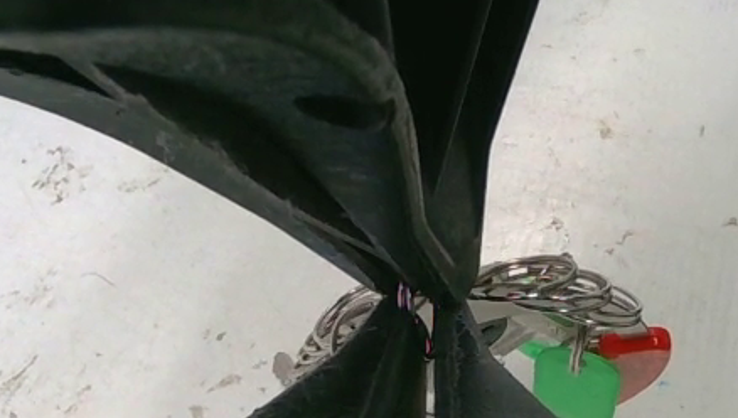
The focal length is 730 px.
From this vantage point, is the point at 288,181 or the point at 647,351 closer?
the point at 288,181

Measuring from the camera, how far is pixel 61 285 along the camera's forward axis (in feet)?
1.101

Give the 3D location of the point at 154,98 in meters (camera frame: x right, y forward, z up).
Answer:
(-0.018, 0.064, 0.009)

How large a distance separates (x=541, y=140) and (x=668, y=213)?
6.7cm

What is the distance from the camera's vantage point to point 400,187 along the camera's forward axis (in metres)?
0.084

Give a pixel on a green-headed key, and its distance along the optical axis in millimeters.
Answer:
(577, 390), 159 millimeters

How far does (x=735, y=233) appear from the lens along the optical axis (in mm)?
279

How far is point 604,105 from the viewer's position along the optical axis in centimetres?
33.2

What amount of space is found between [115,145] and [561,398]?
0.947 feet

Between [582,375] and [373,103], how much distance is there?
11.4cm

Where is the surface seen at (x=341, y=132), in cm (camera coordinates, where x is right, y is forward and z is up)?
(-0.2, 7.1, 0.7)

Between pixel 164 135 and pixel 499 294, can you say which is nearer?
pixel 164 135

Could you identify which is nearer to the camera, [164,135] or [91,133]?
[164,135]

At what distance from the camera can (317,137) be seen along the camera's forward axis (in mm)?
73

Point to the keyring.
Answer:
(556, 285)

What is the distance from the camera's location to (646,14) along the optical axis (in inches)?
14.23

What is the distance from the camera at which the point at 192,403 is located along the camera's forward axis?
0.943ft

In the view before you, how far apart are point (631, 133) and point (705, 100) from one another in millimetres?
40

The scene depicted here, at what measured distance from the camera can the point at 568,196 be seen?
30.7 centimetres
